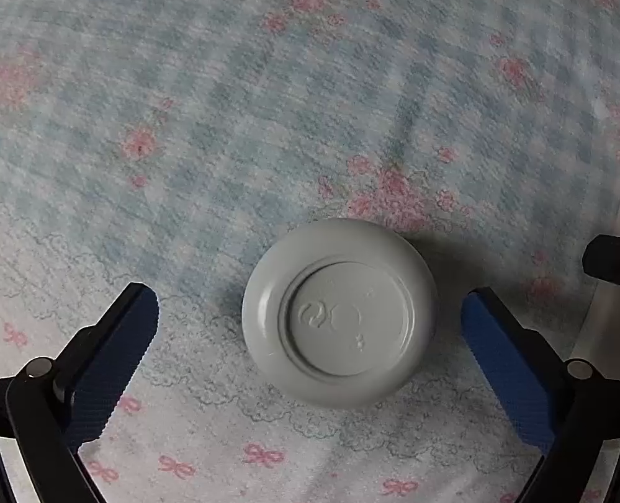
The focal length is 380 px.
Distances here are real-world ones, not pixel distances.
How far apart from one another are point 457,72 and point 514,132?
3.7cm

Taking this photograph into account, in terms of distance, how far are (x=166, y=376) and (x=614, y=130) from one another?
23.9 cm

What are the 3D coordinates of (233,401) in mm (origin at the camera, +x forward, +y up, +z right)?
(141, -60, -29)

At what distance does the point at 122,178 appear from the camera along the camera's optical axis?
144 millimetres

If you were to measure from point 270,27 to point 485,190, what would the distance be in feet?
0.379

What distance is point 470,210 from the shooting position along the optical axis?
0.143 metres

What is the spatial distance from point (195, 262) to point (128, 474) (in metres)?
0.107

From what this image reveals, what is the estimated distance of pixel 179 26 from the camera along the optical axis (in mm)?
146

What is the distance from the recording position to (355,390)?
0.355 ft

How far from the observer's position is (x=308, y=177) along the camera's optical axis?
144 millimetres

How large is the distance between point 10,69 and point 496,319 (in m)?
0.251

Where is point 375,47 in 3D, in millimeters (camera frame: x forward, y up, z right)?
(145, 86, 29)

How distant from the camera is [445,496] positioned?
13.9cm

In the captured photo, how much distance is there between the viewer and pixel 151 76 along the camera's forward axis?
14.5 centimetres

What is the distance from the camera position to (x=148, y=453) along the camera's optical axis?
0.140m

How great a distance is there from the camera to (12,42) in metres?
0.146

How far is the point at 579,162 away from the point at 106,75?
226 mm

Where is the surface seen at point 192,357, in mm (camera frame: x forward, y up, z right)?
(142, -43, -45)
